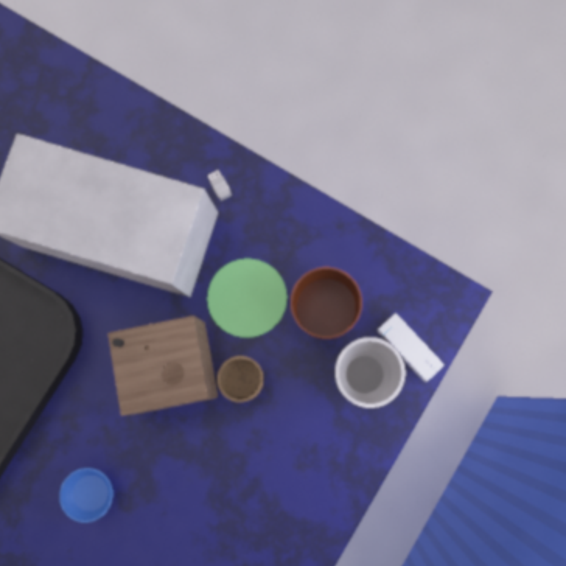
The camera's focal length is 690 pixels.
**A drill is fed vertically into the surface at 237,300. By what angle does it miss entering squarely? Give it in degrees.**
0

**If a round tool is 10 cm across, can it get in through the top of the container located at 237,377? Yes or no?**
no

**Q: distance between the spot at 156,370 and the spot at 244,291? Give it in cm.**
14

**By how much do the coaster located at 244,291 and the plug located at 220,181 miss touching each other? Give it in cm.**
8

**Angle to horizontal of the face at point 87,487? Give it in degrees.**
1

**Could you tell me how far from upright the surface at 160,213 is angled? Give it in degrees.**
90

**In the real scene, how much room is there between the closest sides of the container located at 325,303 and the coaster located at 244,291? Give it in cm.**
1

